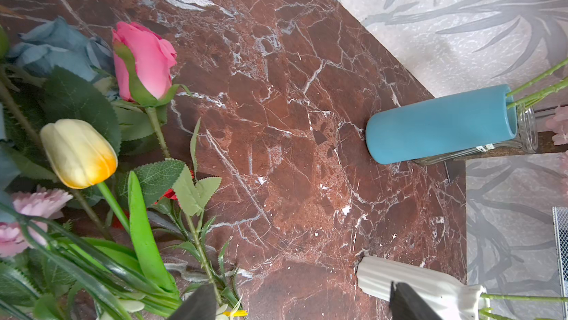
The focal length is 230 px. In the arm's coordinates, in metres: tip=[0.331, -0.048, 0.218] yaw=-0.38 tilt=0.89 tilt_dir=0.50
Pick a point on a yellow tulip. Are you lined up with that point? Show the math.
Yellow tulip: pixel (82, 156)
Spot straight below the gripper: (198, 245)
Gap right in the image ≈ -0.087 m
Gap up in the image ≈ 0.065 m
Image right, in the arm's axes = (cos(yaw), sin(yaw)) = (cos(-0.38), sin(-0.38)) = (0.929, -0.371)
Image up, in the arm's axes = (-sin(yaw), cos(yaw)) = (0.371, 0.929)
Move = gap right * image right + gap up * image up = -0.087 * (0.929, -0.371) + 0.065 * (0.371, 0.929) = (-0.057, 0.093) m
Target = tip + move = (0.331, -0.048) + (-0.057, 0.093) = (0.274, 0.045) m
Distance to move = sqrt((-0.057)^2 + 0.093^2) = 0.109 m
Lined up (within 0.02 m)? 0.109 >= 0.02, so no
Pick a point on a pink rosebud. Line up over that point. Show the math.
Pink rosebud: pixel (152, 50)
Spot straight below the gripper: (198, 245)
Gap right in the image ≈ -0.056 m
Gap up in the image ≈ 0.148 m
Image right, in the arm's axes = (cos(yaw), sin(yaw)) = (cos(-0.38), sin(-0.38)) = (0.929, -0.371)
Image up, in the arm's axes = (-sin(yaw), cos(yaw)) = (0.371, 0.929)
Move = gap right * image right + gap up * image up = -0.056 * (0.929, -0.371) + 0.148 * (0.371, 0.929) = (0.003, 0.158) m
Target = tip + move = (0.331, -0.048) + (0.003, 0.158) = (0.334, 0.110) m
Distance to move = sqrt(0.003^2 + 0.158^2) = 0.158 m
Already lined up (within 0.02 m)? 0.158 >= 0.02, so no
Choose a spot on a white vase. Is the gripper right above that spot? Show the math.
White vase: pixel (454, 299)
Spot straight below the gripper: (198, 245)
Gap right in the image ≈ 0.290 m
Gap up in the image ≈ -0.077 m
Image right, in the arm's axes = (cos(yaw), sin(yaw)) = (cos(-0.38), sin(-0.38)) = (0.929, -0.371)
Image up, in the arm's axes = (-sin(yaw), cos(yaw)) = (0.371, 0.929)
Move = gap right * image right + gap up * image up = 0.290 * (0.929, -0.371) + (-0.077) * (0.371, 0.929) = (0.241, -0.179) m
Target = tip + move = (0.331, -0.048) + (0.241, -0.179) = (0.572, -0.227) m
Distance to move = sqrt(0.241^2 + (-0.179)^2) = 0.300 m
Lined up (within 0.02 m)? 0.300 >= 0.02, so no
